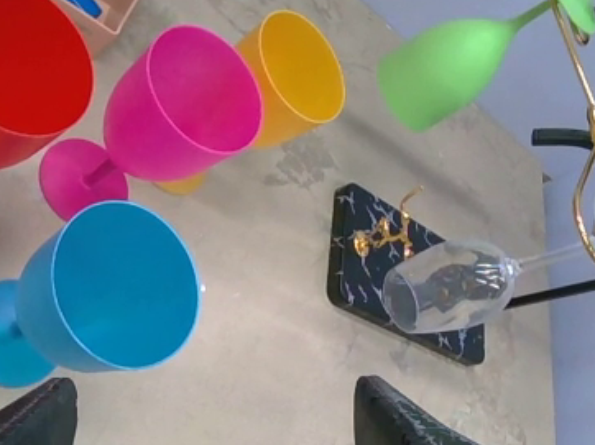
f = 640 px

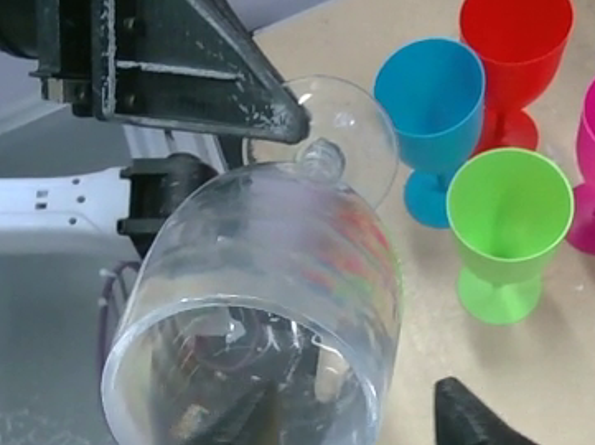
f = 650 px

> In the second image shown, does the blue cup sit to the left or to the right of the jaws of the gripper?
right
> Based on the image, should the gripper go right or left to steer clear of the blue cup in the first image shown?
right
